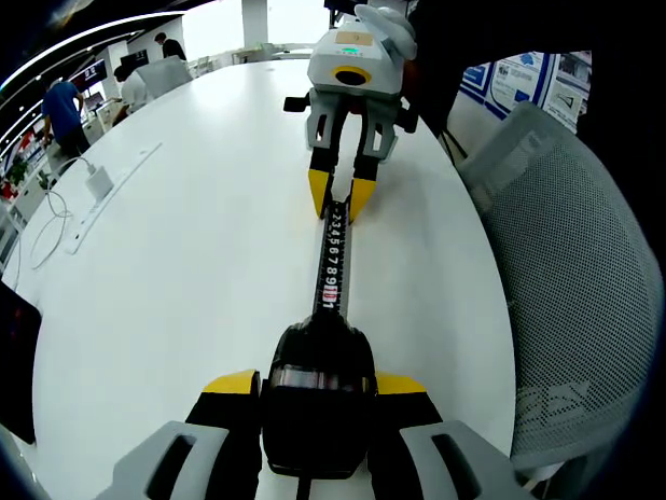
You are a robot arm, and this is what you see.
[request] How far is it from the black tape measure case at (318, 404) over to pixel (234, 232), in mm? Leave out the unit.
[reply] 193
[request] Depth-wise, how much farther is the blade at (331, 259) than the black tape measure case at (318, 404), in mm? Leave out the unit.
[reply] 136
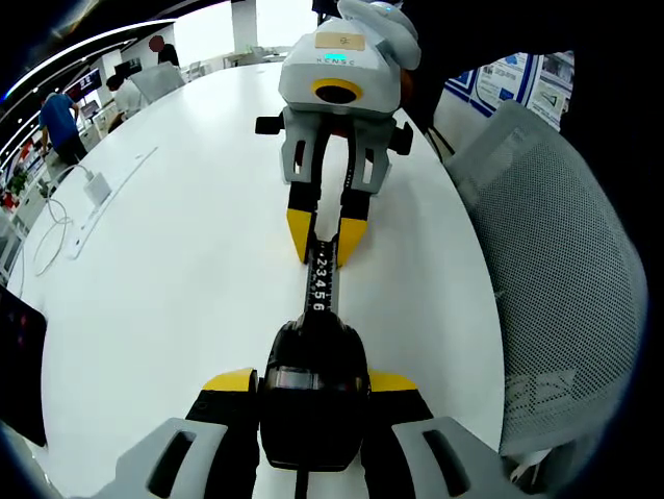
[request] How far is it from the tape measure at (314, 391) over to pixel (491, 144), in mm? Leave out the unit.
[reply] 403
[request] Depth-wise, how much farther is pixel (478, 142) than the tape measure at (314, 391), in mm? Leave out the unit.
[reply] 211
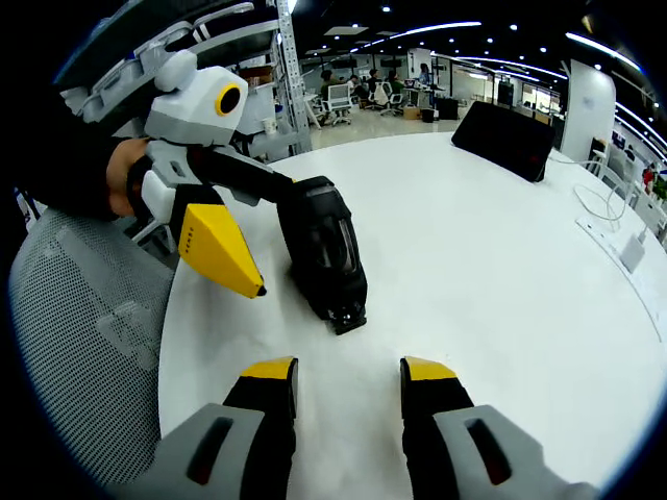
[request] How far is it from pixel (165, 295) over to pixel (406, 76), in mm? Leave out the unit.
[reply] 6109
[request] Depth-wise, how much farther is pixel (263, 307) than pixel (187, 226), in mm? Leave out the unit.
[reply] 95
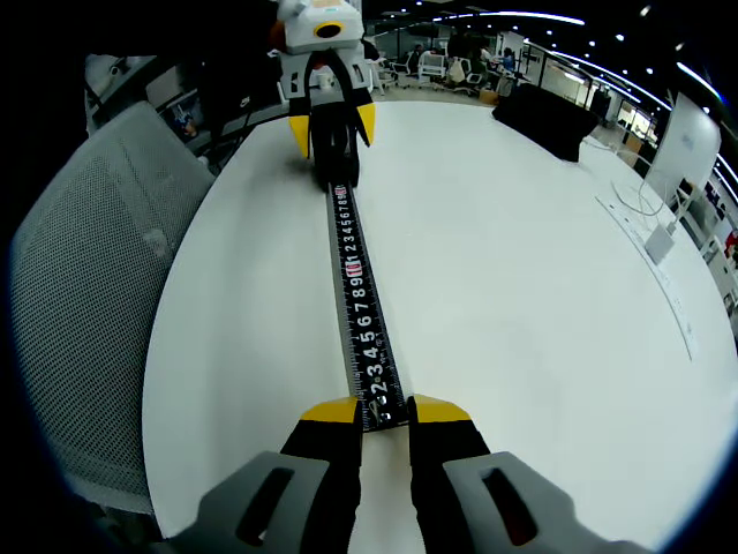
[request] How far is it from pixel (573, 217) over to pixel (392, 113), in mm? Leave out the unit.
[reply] 389
